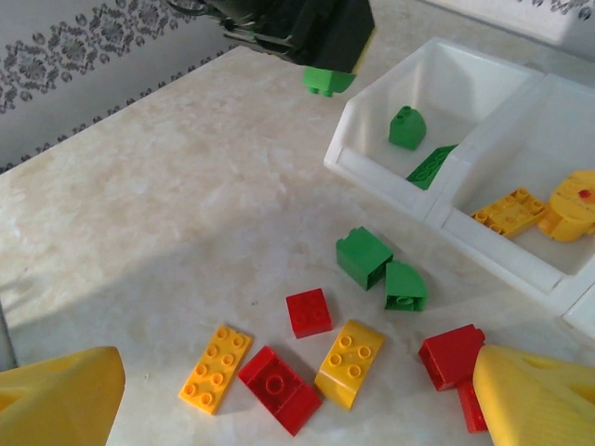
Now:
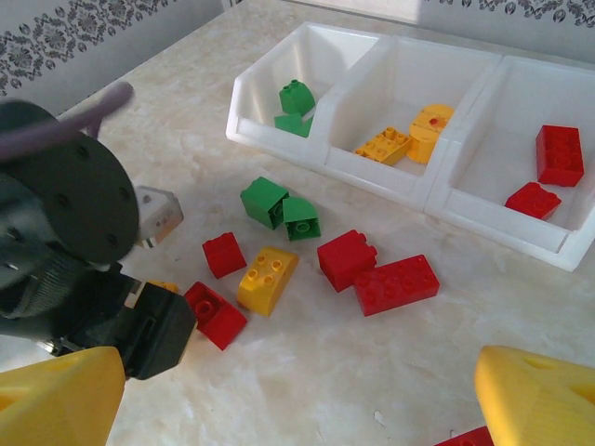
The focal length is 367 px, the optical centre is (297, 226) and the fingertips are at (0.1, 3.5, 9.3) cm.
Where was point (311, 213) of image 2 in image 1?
[420, 291]
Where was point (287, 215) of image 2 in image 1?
[391, 286]
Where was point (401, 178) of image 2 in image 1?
[540, 270]
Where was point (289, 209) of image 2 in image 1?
[394, 280]
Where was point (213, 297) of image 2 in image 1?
[286, 373]
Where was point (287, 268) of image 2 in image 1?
[377, 355]
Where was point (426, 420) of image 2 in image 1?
out of view
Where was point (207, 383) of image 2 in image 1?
out of view
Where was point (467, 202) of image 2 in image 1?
out of view
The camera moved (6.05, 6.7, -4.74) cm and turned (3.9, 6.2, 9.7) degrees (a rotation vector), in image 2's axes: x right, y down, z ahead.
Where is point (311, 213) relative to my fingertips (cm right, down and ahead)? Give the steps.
Same point in image 1: (420, 291)
Lens distortion: small
Without the rotation = (420, 291) rotated by (-3.9, -6.2, -9.7) degrees = (390, 296)
Parallax in y = 296 - 213 = 83 px
Pixels from centre = 296 - 226 = 70 px
Depth = (focal length * move down - pixels from centre * move ahead) / parallax = (367 * 6.7 - 70 * (-4.74)) / 83 = (2458.9 - (-331.8)) / 83 = 2790.7 / 83 = 33.6 cm
Right of the camera = (x - centre x) * depth / focal length = (311 - 297) * 33.6 / 367 = 1.3 cm
Down from the camera = (y - centre y) * depth / focal length = (213 - 226) * 33.6 / 367 = -1.2 cm
Offset = (right, down, depth) - fingertips = (1.3, -1.2, 33.6) - (0.1, 3.5, 9.3) = (1.2, -4.7, 24.3) cm
Between the fingers? no
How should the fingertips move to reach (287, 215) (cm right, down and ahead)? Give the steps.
Same point in image 1: (391, 286)
Lens distortion: small
Without the rotation = (391, 286) rotated by (-3.9, -6.2, -9.7) degrees = (361, 297)
Parallax in y = 297 - 215 = 82 px
Pixels from centre = 297 - 226 = 71 px
Depth = (focal length * move down - pixels from centre * move ahead) / parallax = (367 * 6.7 - 71 * (-4.74)) / 82 = (2458.9 - (-336.54)) / 82 = 2795.44 / 82 = 34.1 cm
Right of the camera = (x - centre x) * depth / focal length = (287 - 297) * 34.1 / 367 = -0.9 cm
Down from the camera = (y - centre y) * depth / focal length = (215 - 226) * 34.1 / 367 = -1.0 cm
Offset = (right, down, depth) - fingertips = (-0.9, -1.0, 34.1) - (0.1, 3.5, 9.3) = (-1.0, -4.5, 24.8) cm
Between the fingers? no
